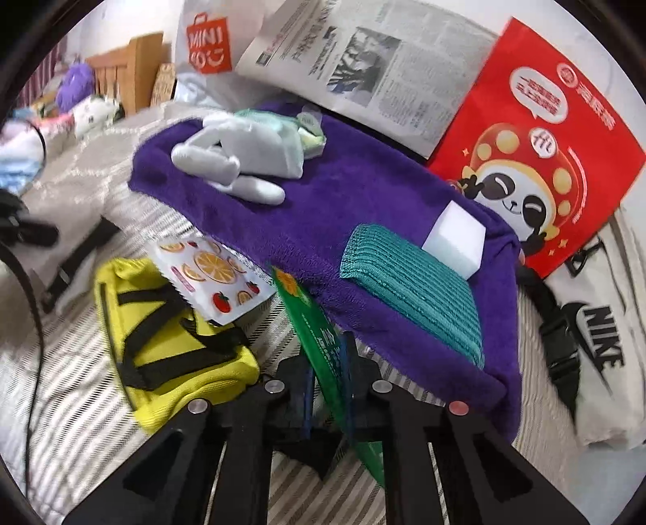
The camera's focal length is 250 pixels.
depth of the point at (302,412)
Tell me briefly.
Looks like 6.9 cm.
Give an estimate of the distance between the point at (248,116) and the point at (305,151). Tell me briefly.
Straight line: 7.1 cm.
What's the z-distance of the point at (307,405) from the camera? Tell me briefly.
Estimated at 7.3 cm.
